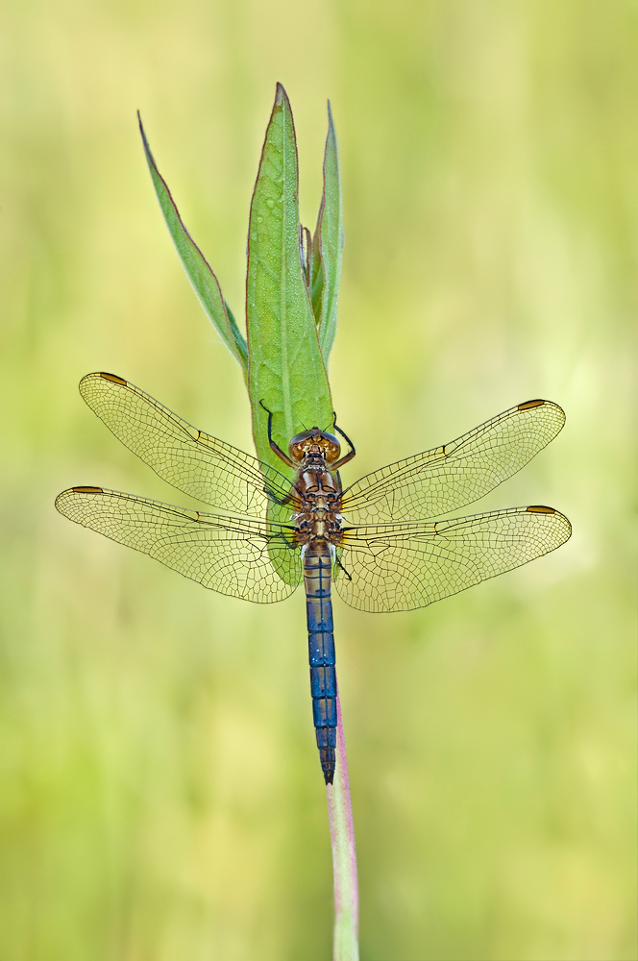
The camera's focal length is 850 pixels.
Can you tell if the dragonfly at 321,518 is more than 10 in away from the camera? (yes/no) Answer: No
Is the distance from the camera to the spot at pixel 528,440 greater than the distance to the green leaf at 281,310? (yes/no) Answer: Yes
Less than 3.4 in between the lens and the spot at pixel 463,731? (yes/no) Answer: No
How far off is the green leaf at 281,310 from the dragonfly at 321,518? Reply in plain English. Answer: The distance is about 1.2 in.
For this image, determine the depth of the spot at pixel 406,356. Reply in plain English. Answer: About 5.5 in.
